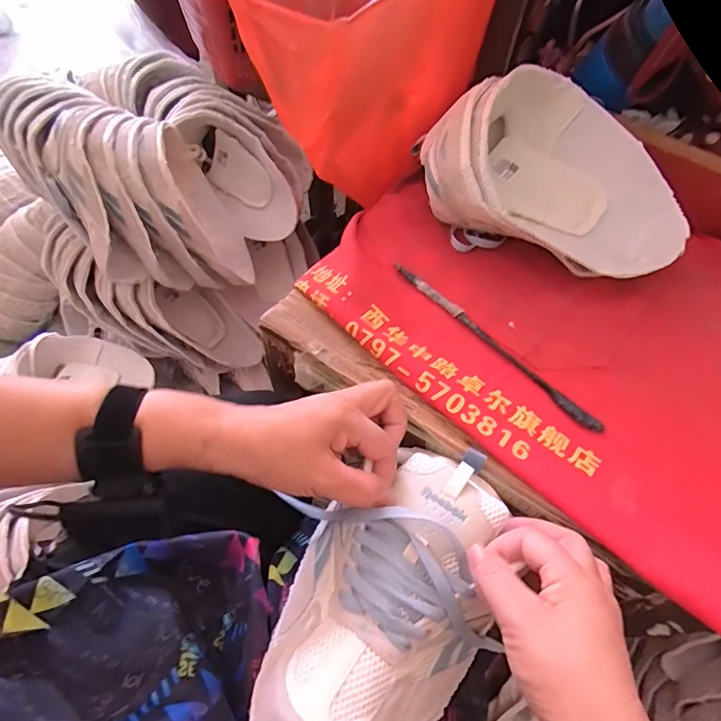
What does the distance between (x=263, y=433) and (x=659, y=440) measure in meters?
0.311

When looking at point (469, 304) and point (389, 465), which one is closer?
point (389, 465)

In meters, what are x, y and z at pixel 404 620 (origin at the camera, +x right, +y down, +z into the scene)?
(0.028, 0.165, 0.295)

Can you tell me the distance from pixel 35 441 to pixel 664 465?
43.3 cm

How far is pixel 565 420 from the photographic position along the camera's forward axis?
38.2 cm

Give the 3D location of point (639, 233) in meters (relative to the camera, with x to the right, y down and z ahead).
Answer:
(0.268, -0.122, 0.446)

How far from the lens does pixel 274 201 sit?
69.2cm

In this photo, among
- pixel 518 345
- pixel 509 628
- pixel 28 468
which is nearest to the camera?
pixel 509 628

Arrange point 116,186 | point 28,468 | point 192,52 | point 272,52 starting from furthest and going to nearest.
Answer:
point 192,52 → point 116,186 → point 272,52 → point 28,468

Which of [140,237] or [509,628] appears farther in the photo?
[140,237]

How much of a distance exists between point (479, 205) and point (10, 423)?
38.3 cm

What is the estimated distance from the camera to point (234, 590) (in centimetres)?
36.0

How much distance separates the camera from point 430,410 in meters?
0.387

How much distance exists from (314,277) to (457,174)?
0.533ft

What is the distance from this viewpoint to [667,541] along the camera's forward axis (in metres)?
0.327

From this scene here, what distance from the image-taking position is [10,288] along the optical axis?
0.864m

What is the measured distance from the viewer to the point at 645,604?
36.1 centimetres

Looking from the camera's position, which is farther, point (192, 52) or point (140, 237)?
point (192, 52)

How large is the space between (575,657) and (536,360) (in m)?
0.241

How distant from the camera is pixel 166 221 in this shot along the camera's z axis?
1.947ft

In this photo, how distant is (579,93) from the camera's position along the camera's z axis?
0.460 metres

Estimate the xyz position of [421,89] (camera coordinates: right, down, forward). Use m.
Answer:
(0.066, -0.290, 0.497)

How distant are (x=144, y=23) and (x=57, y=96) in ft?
2.298
